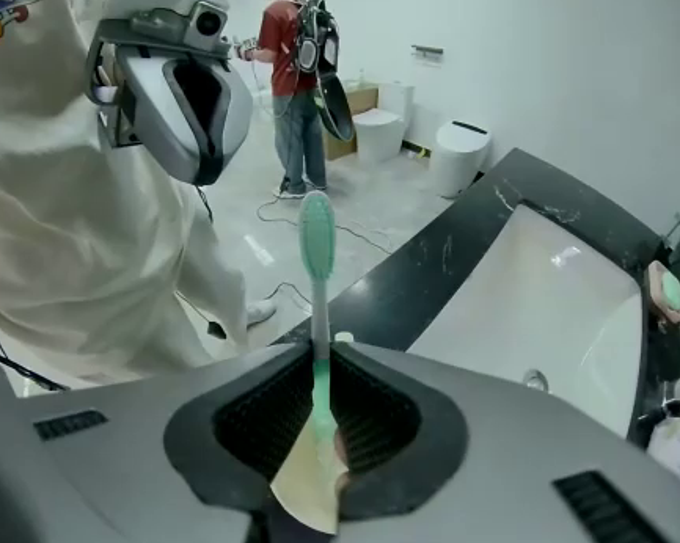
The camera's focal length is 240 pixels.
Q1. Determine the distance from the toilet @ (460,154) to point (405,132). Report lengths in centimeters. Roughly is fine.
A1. 103cm.

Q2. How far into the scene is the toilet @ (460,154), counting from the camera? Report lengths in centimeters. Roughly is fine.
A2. 150cm.

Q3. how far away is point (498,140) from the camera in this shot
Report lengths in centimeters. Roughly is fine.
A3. 169cm.

